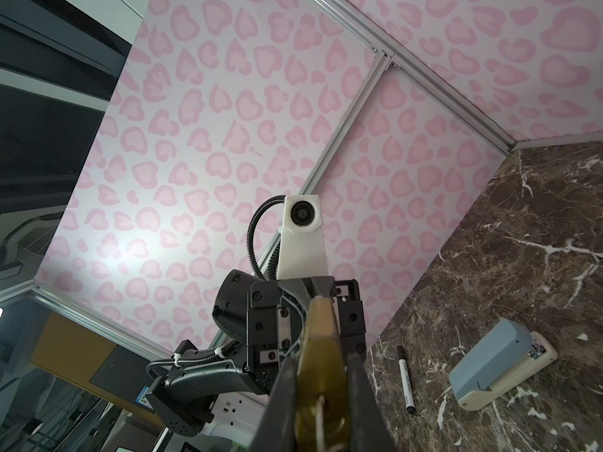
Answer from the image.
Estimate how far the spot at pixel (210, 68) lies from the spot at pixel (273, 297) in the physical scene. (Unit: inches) 26.2
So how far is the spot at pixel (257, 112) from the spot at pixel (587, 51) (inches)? 25.1
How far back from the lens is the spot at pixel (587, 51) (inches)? 13.6
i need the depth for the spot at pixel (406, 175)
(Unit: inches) 27.6
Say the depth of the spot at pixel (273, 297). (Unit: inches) 8.6
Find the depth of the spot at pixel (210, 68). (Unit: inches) 26.5
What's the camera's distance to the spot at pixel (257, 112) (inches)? 27.1
